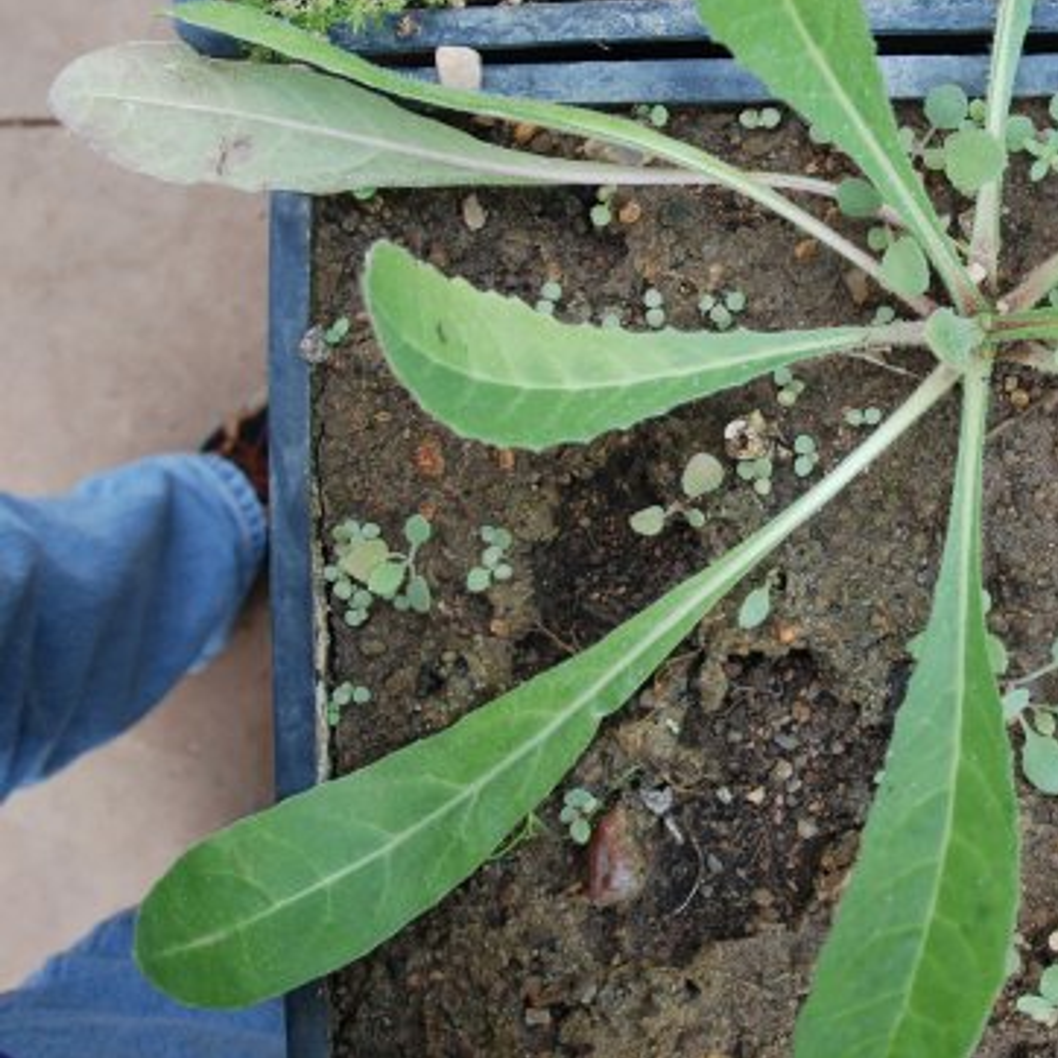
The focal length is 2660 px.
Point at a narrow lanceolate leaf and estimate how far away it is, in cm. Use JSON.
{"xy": [422, 799], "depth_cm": 87.1}
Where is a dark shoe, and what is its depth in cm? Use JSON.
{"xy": [246, 448], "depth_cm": 124.3}
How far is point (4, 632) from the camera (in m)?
1.039
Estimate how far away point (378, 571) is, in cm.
92.7
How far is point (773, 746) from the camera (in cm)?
93.4
